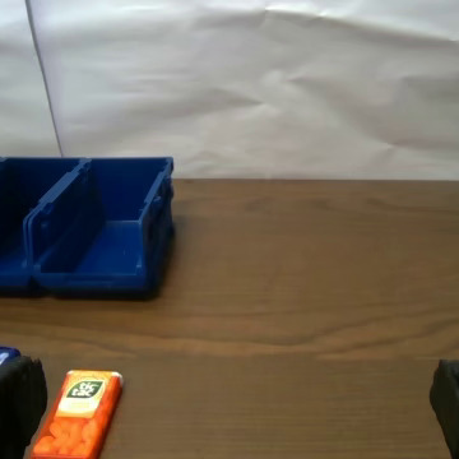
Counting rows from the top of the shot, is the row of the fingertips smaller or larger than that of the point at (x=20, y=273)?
The row number is larger for the fingertips.
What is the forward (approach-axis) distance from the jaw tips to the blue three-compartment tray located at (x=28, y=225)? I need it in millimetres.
230 mm more.
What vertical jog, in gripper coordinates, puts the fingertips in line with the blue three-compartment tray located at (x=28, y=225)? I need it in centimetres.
The gripper should go 8.3 cm down.
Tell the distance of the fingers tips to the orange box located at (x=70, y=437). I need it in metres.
0.205 m.
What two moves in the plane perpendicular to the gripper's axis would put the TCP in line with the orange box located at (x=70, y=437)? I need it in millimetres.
Shift 106 mm to the left and 153 mm down.
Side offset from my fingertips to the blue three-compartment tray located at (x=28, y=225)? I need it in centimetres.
Should be 18.1 cm to the left.
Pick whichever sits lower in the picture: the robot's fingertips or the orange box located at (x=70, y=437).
The orange box located at (x=70, y=437) is lower in the picture.
